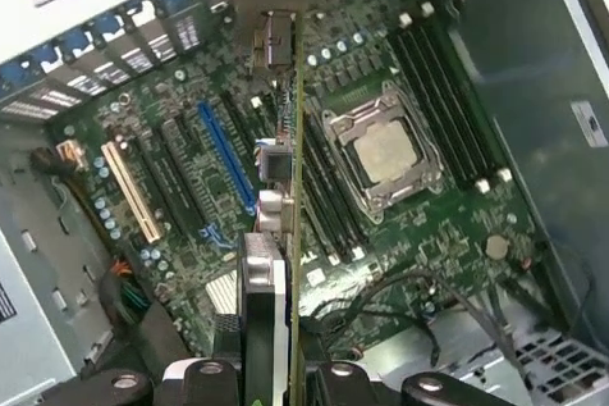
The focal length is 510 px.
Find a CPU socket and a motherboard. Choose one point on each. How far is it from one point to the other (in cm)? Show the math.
CPU socket: at (388, 160), depth ≈ 40.7 cm
Motherboard: at (411, 186), depth ≈ 41.1 cm
Gap across the image ≈ 2.9 cm
Depth gap = 41.1 − 40.7 = 0.4 cm
Total distance = √(gap across the image² + depth gap²) = √(2.9² + 0.4²) = 2.9 cm
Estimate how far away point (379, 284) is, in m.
0.41
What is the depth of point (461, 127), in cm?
41.2
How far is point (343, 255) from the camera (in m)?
0.41
